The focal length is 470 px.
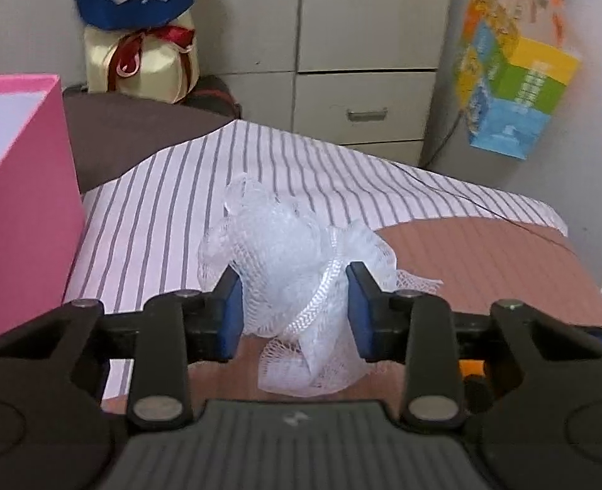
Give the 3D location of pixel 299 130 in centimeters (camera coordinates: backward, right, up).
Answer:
(-103.1, -0.3, 25.6)

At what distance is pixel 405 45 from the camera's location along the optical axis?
0.95 meters

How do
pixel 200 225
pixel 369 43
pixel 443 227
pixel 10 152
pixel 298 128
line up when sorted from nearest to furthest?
pixel 10 152
pixel 200 225
pixel 443 227
pixel 369 43
pixel 298 128

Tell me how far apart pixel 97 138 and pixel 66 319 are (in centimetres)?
35.1

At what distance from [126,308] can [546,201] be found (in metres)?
0.68

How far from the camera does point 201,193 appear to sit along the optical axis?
13.09 inches

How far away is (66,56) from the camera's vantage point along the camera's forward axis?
78.9 centimetres

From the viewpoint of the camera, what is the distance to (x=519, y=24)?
1.788 feet

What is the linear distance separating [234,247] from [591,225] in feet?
2.06

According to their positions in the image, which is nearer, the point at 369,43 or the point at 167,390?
the point at 167,390

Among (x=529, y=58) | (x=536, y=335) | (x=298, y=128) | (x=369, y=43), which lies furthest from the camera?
(x=298, y=128)

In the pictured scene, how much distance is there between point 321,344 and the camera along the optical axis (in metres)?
0.15

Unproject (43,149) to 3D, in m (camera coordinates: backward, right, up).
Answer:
(-0.215, -0.135, 0.045)

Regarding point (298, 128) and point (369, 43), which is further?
point (298, 128)

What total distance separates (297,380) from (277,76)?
87.3 centimetres

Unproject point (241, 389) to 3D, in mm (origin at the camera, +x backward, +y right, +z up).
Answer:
(-222, -28, -71)

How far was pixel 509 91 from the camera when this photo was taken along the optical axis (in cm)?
59.3

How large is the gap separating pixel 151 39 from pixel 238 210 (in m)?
0.60

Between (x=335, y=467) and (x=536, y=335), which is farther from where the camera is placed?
(x=536, y=335)

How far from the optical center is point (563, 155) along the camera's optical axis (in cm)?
63.8

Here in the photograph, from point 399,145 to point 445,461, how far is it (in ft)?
3.72

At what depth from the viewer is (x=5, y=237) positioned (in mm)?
172

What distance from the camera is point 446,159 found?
1.08 m
